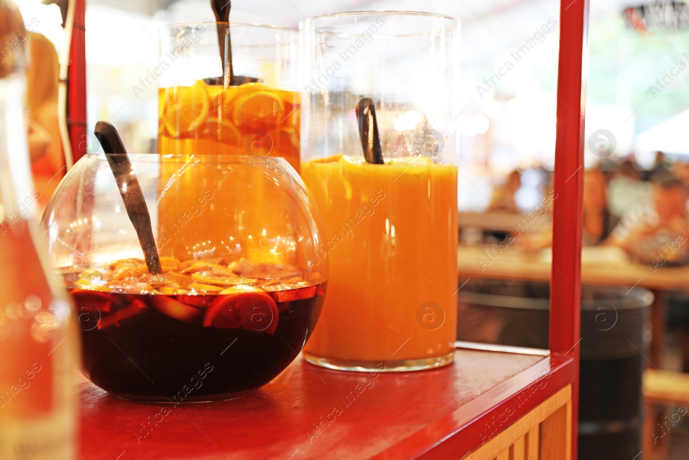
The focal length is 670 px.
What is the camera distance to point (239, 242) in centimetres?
49

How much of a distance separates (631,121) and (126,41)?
5.15 metres

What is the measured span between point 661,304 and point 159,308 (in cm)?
274

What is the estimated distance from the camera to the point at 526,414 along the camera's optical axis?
57 cm

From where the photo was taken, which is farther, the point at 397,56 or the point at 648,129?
the point at 648,129

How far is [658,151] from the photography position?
445cm

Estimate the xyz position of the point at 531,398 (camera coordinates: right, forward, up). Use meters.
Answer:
(0.16, 0.57, -0.15)

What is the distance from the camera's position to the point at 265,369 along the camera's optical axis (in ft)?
1.69

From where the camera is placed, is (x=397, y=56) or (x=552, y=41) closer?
(x=397, y=56)

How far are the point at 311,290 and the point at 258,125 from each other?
197 mm

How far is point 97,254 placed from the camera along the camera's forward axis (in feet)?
1.62

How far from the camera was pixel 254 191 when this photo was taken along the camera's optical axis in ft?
1.68

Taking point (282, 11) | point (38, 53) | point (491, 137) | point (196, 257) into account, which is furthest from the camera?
point (491, 137)

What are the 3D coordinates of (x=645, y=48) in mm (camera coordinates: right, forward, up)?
(3092, 6859, 1859)

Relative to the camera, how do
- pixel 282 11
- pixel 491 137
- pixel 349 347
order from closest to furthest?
pixel 349 347 → pixel 282 11 → pixel 491 137

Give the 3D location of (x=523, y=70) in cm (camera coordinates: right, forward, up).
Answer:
(210, 780, 186)

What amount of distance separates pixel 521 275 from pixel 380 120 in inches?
94.7

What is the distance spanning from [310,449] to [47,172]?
505mm

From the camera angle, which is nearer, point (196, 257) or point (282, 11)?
point (196, 257)

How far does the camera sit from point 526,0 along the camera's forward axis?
6.73m

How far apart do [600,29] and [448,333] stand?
7.21 m

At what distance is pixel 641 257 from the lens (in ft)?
9.68

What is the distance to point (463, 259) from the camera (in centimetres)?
327
